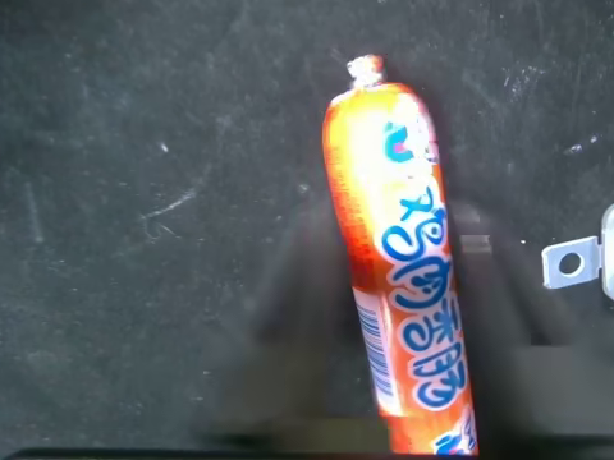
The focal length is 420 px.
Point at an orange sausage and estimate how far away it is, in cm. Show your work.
Position in the image: (404, 267)
Edge pixels: (348, 267), (450, 251)
Apparent span = √((450 - 348)² + (267 - 251)²) = 103 px
Physical span ≈ 2.8 cm
Depth = focal length × physical span / apparent span = 420 × 2.8 / 103 = 11.4 cm
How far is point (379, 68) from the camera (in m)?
0.112
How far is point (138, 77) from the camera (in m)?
0.107
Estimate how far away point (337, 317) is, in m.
0.134
